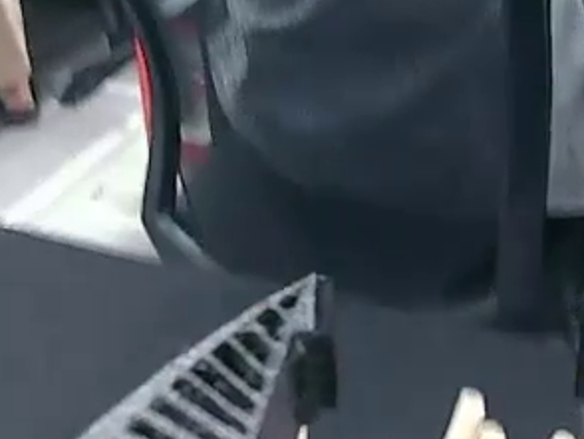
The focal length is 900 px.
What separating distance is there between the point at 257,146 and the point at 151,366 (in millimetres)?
436

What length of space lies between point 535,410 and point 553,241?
1.345 feet

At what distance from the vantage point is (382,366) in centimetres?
43.9

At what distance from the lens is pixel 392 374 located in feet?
1.429

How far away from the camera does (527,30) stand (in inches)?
24.77

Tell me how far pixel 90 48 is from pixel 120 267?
1737 millimetres

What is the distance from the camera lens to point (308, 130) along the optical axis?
2.671ft

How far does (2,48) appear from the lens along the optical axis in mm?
1910

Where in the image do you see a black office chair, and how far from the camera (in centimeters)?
[372,24], 70.3 centimeters

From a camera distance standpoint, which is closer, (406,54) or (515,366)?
(515,366)

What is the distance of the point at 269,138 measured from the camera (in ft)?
2.810

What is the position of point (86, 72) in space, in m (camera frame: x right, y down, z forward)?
(-0.450, -0.326, 2.040)

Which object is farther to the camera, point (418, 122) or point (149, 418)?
point (418, 122)

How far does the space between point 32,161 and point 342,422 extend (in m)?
1.546

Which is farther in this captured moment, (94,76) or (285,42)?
(94,76)

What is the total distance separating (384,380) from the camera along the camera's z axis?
433 mm

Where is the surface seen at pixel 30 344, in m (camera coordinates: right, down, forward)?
(-0.132, 0.063, 0.489)

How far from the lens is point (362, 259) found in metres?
0.845
